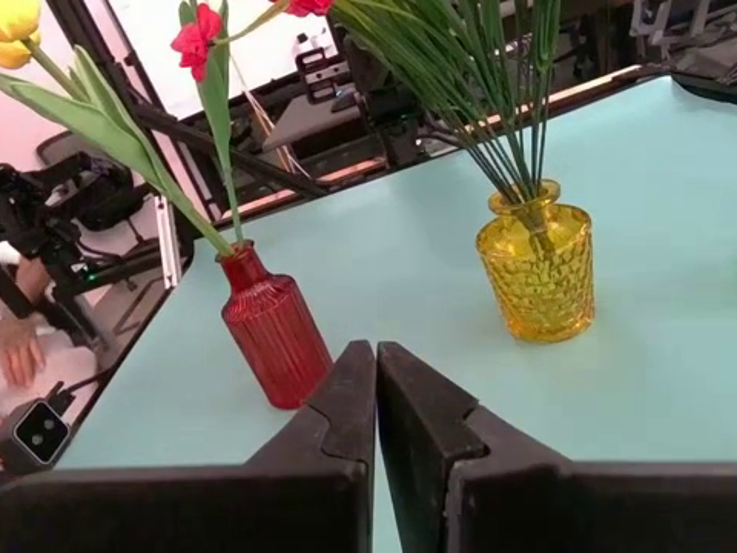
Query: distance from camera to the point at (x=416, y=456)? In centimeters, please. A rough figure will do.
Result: Somewhere near 8 cm.
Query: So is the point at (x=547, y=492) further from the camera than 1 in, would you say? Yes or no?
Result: Yes
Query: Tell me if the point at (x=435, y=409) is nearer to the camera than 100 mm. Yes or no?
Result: Yes
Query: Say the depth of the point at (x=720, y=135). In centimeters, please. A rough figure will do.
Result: The camera is 52 cm from the point at (x=720, y=135).
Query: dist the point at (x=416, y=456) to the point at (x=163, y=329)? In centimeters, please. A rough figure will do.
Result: 56 cm or so.
